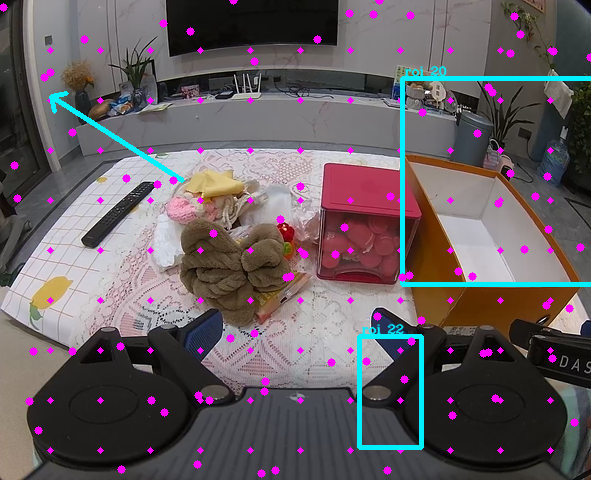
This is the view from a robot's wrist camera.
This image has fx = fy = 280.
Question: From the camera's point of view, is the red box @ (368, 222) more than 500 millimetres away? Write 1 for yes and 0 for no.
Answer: 0

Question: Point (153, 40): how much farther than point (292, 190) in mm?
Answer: Around 875 millimetres, I think.

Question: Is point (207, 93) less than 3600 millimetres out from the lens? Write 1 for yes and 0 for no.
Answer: 1

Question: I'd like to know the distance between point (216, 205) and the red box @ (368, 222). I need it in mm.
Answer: Roughly 222 millimetres.

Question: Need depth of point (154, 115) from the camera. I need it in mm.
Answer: Roughly 1676 millimetres.

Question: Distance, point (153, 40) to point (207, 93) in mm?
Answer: 680 millimetres or so.

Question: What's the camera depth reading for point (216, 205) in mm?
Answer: Maybe 399 millimetres.

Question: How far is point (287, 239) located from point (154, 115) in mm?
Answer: Straight line: 1928 millimetres.

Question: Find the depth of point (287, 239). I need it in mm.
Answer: 385 millimetres or so.

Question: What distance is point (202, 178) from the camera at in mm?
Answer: Close to 419 millimetres.

